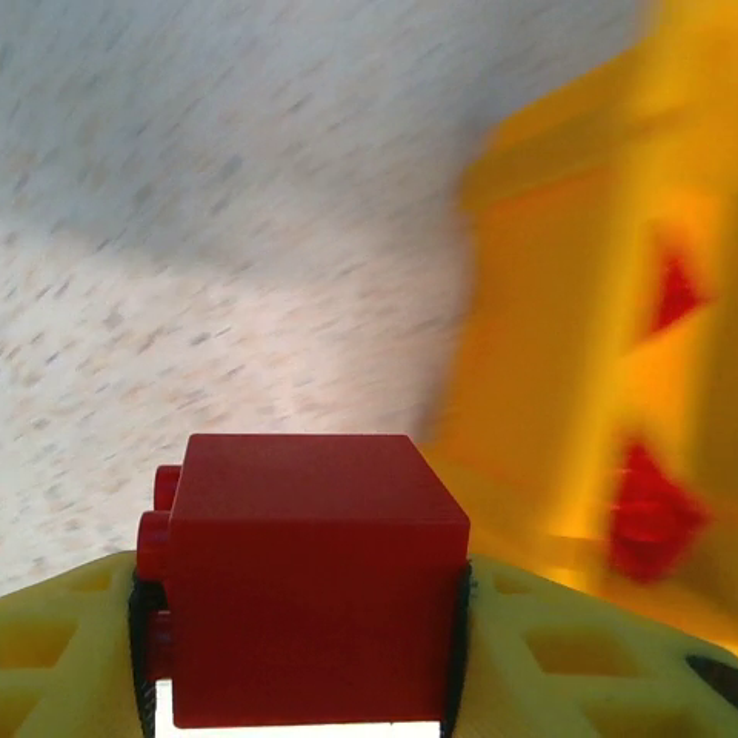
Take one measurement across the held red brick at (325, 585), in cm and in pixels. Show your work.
Actual size ≈ 4.4 cm
Opposite edges: (134, 585), (466, 585)
Size in the image = 466 - 134 = 332 px
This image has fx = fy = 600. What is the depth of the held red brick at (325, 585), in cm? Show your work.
Distance from the camera = focal length * actual size / size in the image = 600 * 4.4 / 332 = 8.0 cm
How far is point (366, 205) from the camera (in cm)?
18.9
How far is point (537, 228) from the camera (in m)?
0.15
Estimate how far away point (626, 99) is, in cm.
12.1
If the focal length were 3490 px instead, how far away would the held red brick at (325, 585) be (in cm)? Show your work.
Distance from the camera = focal length * actual size / size in the image = 3490 * 4.4 / 332 = 46.3 cm
